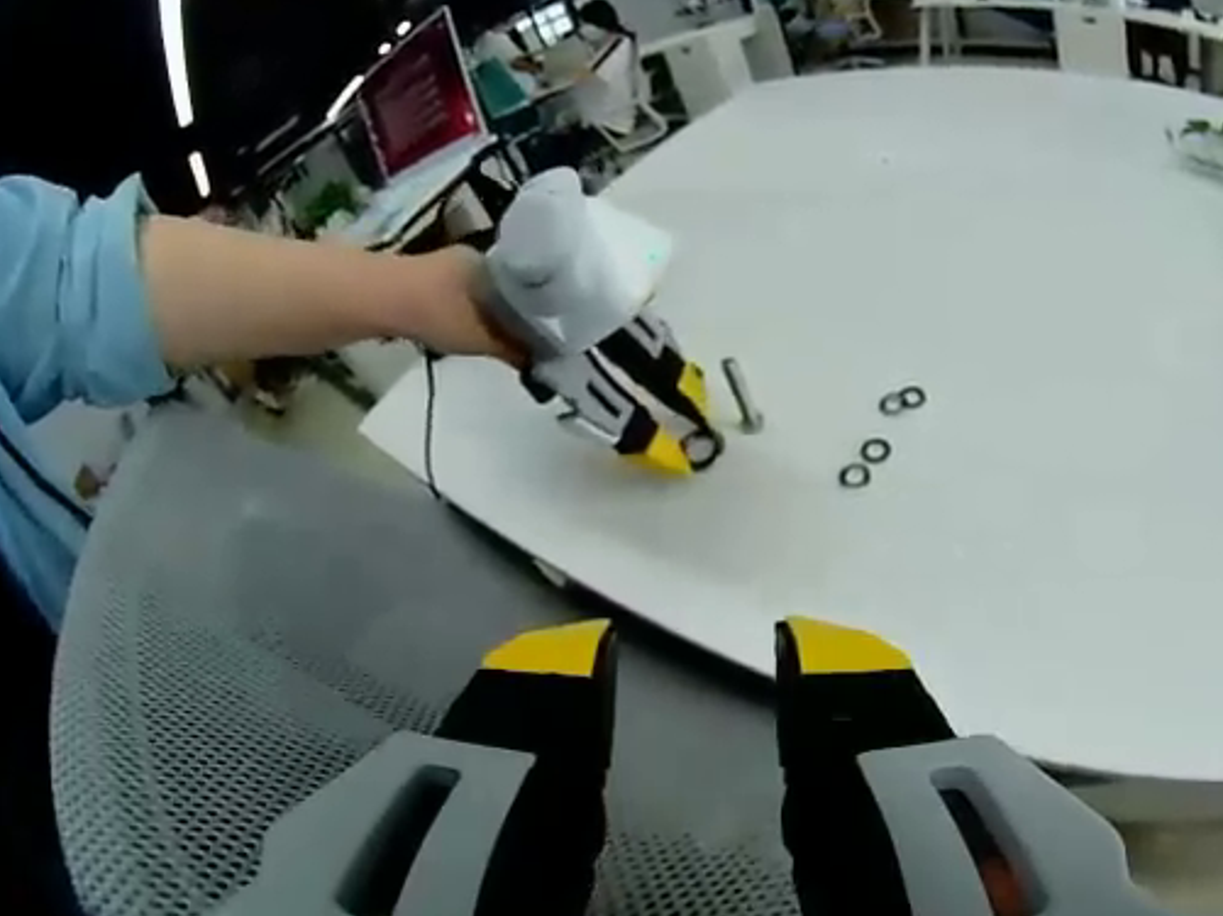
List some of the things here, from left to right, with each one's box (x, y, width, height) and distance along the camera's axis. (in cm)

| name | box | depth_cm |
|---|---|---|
| green potted plant | [303, 181, 56, 51] | 284.3 |
| white office desk | [320, 134, 176, 113] | 69.1 |
| computer monitor | [359, 7, 129, 171] | 71.4 |
| white plastic device | [481, 169, 193, 190] | 20.1 |
| white office desk | [640, 17, 119, 105] | 294.5 |

